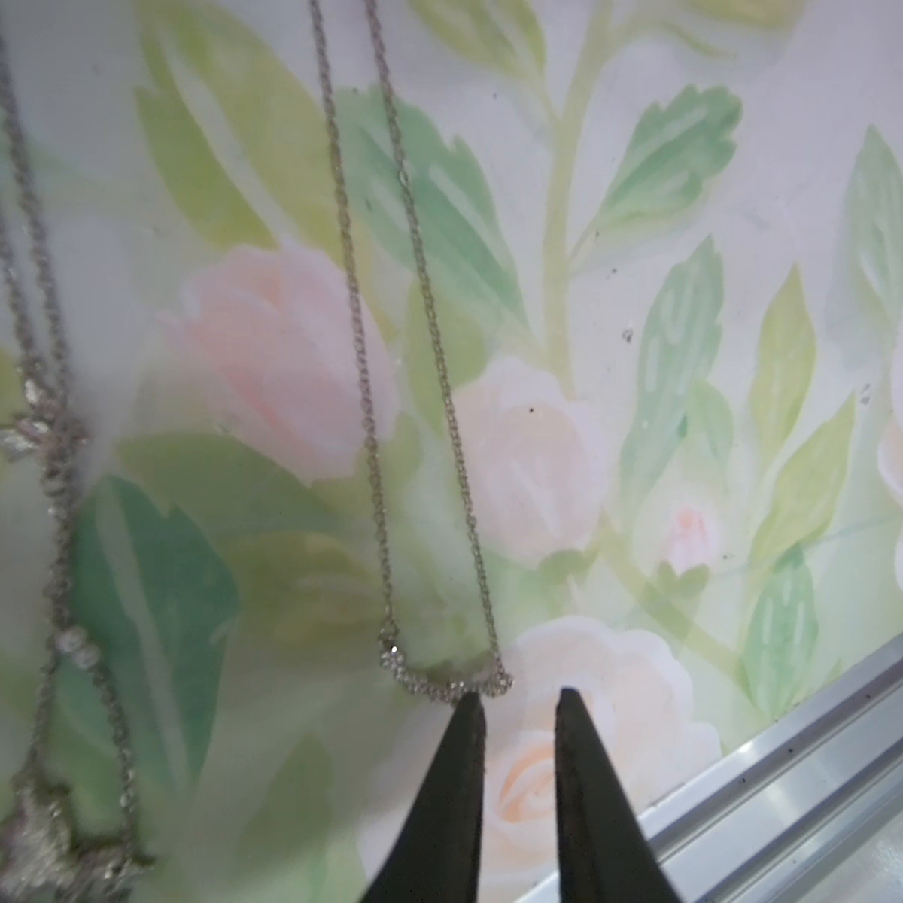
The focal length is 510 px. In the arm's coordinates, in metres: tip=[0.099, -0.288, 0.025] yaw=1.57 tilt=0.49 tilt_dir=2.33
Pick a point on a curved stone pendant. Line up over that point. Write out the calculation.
Curved stone pendant: at (56, 863)
Going straight down, the gripper lands at: (494, 668)
Offset right in the picture: about -0.077 m
Offset up in the picture: about -0.014 m
Picture right, in the arm's axes = (cos(yaw), sin(yaw)) = (cos(1.57), sin(1.57)) = (0.001, 1.000)
Picture up, in the arm's axes = (-sin(yaw), cos(yaw)) = (-1.000, 0.001)
Move = offset right * picture right + offset up * picture up = -0.077 * (0.001, 1.000) + (-0.014) * (-1.000, 0.001) = (0.014, -0.077) m
Target = tip + move = (0.099, -0.288) + (0.014, -0.077) = (0.113, -0.365) m
Distance to move = sqrt(0.014^2 + (-0.077)^2) = 0.078 m
Lined up to begin with (within 0.02 m)? 0.078 >= 0.02, so no
